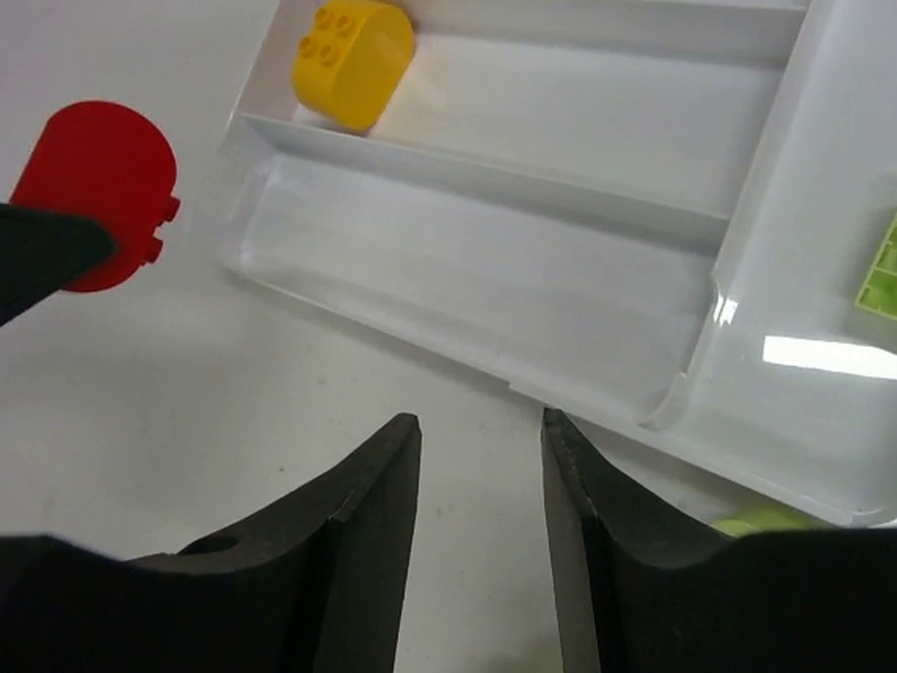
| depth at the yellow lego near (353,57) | 12 inches |
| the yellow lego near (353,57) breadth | 2 inches |
